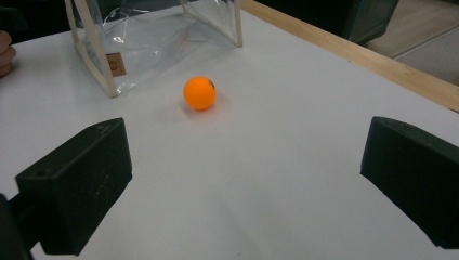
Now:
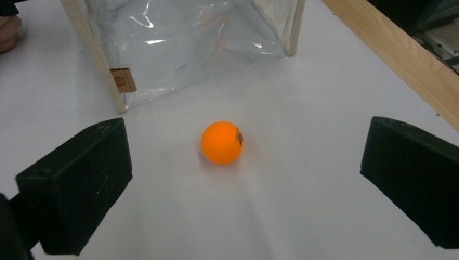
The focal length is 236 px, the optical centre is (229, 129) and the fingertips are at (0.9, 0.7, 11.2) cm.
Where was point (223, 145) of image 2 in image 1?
[201, 89]
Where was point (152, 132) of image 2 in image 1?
[142, 104]
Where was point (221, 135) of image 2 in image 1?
[198, 84]
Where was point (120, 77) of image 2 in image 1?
[113, 61]
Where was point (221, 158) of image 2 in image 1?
[201, 100]
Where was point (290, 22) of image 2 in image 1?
[233, 25]
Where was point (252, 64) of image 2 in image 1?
[212, 53]
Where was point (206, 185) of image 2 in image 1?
[192, 126]
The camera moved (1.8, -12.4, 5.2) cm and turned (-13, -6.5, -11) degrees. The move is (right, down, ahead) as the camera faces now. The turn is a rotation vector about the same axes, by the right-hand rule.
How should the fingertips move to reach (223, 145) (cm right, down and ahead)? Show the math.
Match in image 1: (201, 89)
Lens distortion: small
Without the rotation = (201, 89) rotated by (13, 6.5, 11) degrees = (241, 29)
Parallax in y = 29 − 145 = -116 px
Pixels from centre = 29 − 129 = -100 px
Depth = (focal length × move down − pixels from centre × move ahead) / parallax = (236 × (-12.4) − (-100) × 5.2) / (-116) = (-2926.4 − (-520)) / (-116) = -2406.4 / (-116) = 20.7 cm
Right of the camera = (x − centre x) × depth / focal length = (223 − 229) × 20.7 / 236 = -0.5 cm
Down from the camera = (y − centre y) × depth / focal length = (145 − 129) × 20.7 / 236 = 1.4 cm
Offset = (right, down, depth) − fingertips = (-0.5, 1.4, 20.7) − (0.9, 0.7, 11.2) = (-1.4, 0.7, 9.5) cm
Between the fingers? no
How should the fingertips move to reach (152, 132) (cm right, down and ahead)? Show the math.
Match in image 1: (142, 104)
Lens distortion: small
Without the rotation = (142, 104) rotated by (13, 6.5, 11) degrees = (179, 35)
Parallax in y = 35 − 132 = -97 px
Pixels from centre = 35 − 129 = -94 px
Depth = (focal length × move down − pixels from centre × move ahead) / parallax = (236 × (-12.4) − (-94) × 5.2) / (-97) = (-2926.4 − (-488.8)) / (-97) = -2437.6 / (-97) = 25.1 cm
Right of the camera = (x − centre x) × depth / focal length = (152 − 229) × 25.1 / 236 = -8.2 cm
Down from the camera = (y − centre y) × depth / focal length = (132 − 129) × 25.1 / 236 = 0.3 cm
Offset = (right, down, depth) − fingertips = (-8.2, 0.3, 25.1) − (0.9, 0.7, 11.2) = (-9.1, -0.4, 13.9) cm
Between the fingers? no
